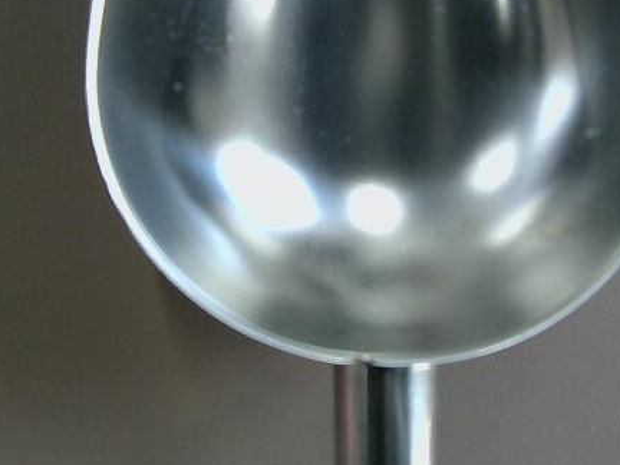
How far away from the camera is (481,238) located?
0.424ft

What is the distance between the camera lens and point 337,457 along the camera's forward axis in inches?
4.26

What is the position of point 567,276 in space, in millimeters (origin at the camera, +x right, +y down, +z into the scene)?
(47, 8, 120)

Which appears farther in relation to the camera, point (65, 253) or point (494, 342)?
point (65, 253)

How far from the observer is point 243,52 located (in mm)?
130

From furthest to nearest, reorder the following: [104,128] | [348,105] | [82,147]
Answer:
[82,147]
[348,105]
[104,128]

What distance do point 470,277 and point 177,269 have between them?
5.5 centimetres

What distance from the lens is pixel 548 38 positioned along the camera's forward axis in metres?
0.13

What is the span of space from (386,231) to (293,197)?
0.02m

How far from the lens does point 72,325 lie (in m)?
0.16

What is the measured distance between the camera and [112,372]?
0.543ft

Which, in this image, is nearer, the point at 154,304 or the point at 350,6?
the point at 350,6

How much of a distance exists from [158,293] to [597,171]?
0.10 meters

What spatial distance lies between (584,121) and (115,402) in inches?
4.98

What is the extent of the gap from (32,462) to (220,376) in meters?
0.05

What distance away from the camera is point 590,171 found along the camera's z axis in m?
0.13

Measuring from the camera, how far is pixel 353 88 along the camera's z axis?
13.6 centimetres

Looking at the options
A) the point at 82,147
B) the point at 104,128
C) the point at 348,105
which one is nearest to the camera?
the point at 104,128

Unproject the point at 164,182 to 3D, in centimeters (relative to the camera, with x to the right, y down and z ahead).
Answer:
(-2.6, -0.9, 11.9)

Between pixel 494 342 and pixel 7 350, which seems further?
pixel 7 350

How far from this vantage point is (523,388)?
164 millimetres

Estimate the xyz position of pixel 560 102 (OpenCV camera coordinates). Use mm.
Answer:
(49, -25, 130)

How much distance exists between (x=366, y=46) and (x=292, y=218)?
3.9 centimetres
